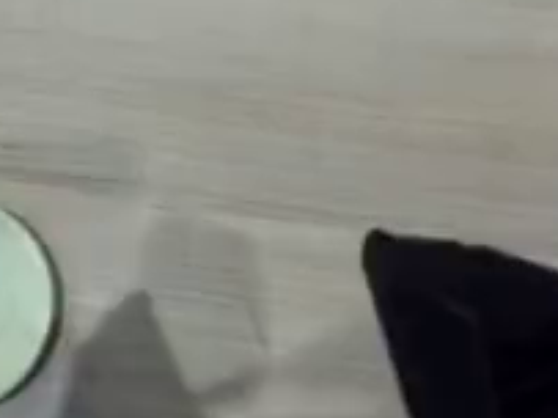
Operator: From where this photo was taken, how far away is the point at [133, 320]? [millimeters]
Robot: 370
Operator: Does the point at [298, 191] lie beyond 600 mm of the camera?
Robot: No.
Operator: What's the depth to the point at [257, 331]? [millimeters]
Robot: 370
